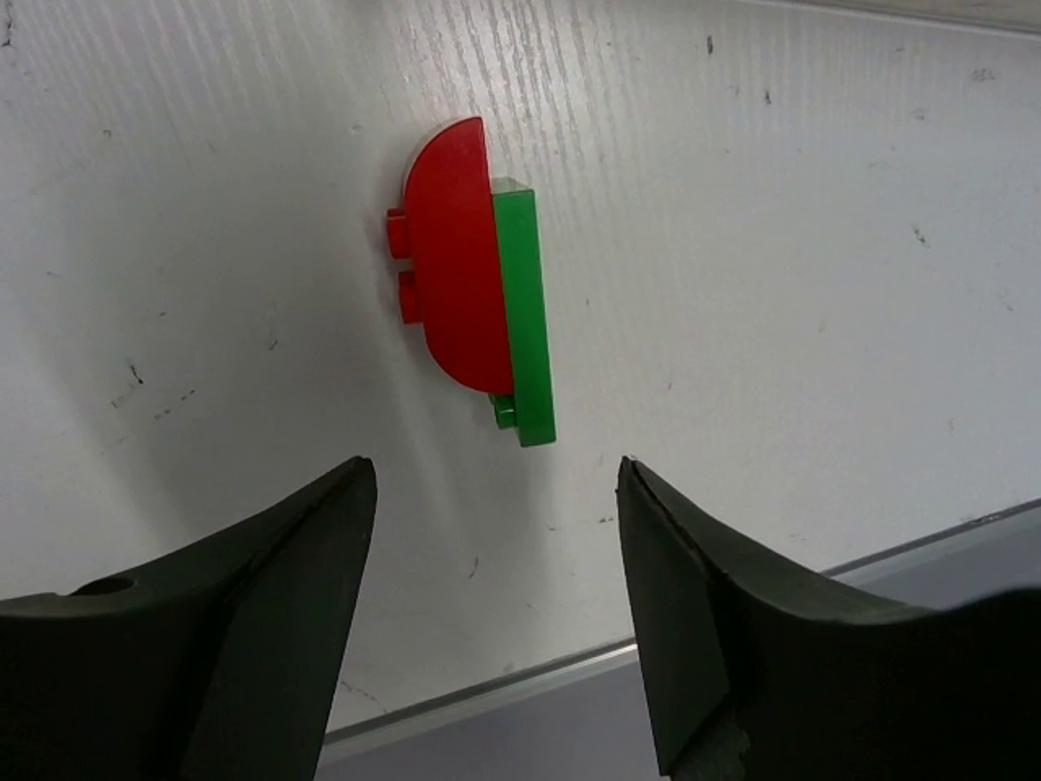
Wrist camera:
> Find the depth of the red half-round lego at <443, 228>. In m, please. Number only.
0.139
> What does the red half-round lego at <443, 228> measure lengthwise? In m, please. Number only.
0.054
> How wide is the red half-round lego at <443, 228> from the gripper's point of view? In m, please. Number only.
0.019
